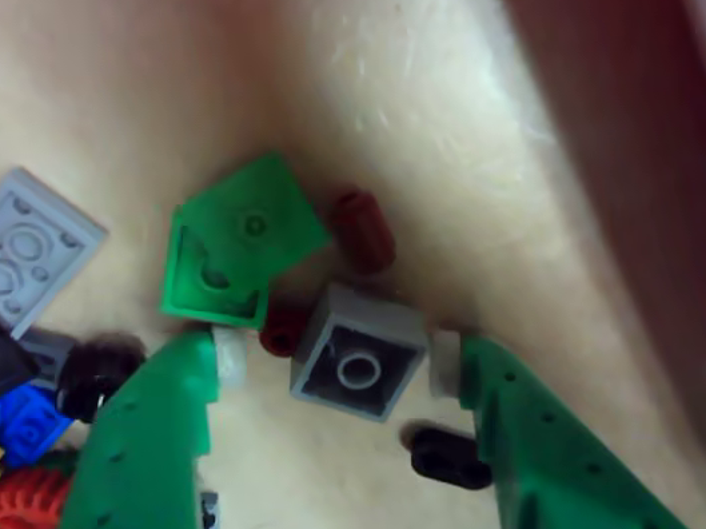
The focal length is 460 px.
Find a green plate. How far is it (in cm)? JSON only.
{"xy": [243, 247], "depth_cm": 10.9}
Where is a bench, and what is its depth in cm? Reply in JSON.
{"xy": [487, 144], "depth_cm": 10.6}
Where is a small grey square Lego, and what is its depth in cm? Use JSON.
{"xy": [359, 368], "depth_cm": 11.3}
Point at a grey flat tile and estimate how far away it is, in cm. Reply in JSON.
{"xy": [24, 247], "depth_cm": 11.1}
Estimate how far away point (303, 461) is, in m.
0.14
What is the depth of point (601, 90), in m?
0.10
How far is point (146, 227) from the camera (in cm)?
11.4
